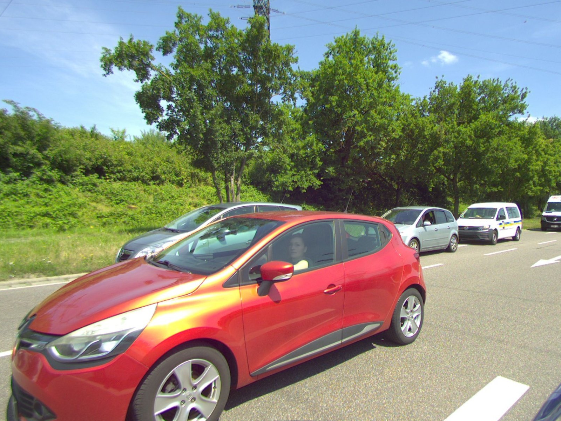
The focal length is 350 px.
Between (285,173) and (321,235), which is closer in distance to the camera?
(321,235)

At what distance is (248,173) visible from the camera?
27.4 metres

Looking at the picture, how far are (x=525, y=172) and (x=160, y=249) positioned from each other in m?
35.0

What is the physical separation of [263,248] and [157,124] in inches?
354

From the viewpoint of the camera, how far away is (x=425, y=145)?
2304 centimetres

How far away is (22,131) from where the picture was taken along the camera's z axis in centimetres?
1717

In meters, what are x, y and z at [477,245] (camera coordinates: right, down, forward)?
(7.81, 1.35, 13.51)

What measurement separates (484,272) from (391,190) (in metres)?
33.0

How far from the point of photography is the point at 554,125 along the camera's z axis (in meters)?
43.9

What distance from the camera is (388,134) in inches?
1015

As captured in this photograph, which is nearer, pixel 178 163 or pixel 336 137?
pixel 178 163

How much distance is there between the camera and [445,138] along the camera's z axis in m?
22.1

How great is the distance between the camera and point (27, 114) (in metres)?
17.2

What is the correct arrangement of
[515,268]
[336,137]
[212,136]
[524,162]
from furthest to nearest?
[524,162]
[336,137]
[212,136]
[515,268]

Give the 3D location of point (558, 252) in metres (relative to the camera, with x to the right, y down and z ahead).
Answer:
(9.39, 1.37, 11.40)

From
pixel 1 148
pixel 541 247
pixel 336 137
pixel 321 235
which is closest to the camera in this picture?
pixel 321 235

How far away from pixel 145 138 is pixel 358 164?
17061 millimetres

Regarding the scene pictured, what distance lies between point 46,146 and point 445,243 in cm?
1857

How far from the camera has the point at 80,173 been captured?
1896cm

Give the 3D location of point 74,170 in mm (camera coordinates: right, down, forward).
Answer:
(-10954, -2054, 18965)

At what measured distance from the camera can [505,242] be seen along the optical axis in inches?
585

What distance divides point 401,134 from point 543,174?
645 inches

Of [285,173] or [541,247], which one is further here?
[285,173]
